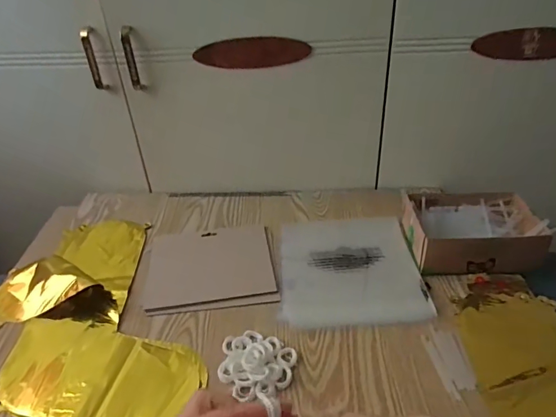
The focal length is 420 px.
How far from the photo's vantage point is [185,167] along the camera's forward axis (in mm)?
842

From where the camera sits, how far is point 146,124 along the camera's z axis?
2.604 feet

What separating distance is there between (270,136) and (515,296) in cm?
49.9

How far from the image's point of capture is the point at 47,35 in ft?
6.31

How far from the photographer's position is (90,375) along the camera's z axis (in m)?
0.51

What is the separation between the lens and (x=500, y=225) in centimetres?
65.4

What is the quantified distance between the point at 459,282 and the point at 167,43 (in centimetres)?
61.6

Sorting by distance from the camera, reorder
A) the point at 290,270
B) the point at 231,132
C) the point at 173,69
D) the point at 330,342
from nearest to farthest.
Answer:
1. the point at 330,342
2. the point at 290,270
3. the point at 173,69
4. the point at 231,132

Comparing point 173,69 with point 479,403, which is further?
point 173,69

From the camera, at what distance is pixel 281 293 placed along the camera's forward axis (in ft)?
2.04

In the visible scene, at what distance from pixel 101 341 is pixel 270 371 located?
0.23 metres

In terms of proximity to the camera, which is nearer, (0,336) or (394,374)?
(394,374)

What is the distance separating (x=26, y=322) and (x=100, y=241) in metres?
0.18

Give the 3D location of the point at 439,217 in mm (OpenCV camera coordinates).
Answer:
(268, 15, 687)

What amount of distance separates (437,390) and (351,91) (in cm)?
49.5

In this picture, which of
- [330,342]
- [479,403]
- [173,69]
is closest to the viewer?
[479,403]

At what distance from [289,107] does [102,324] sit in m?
0.49

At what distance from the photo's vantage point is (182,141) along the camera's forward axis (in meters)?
0.82

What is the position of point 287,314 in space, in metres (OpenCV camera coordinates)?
(0.013, 0.151, 0.590)

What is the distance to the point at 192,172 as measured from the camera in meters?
0.85

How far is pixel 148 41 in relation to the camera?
0.70 meters

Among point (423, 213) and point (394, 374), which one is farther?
point (423, 213)

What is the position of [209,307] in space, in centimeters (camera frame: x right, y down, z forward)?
(-10.0, 14.5, 61.0)
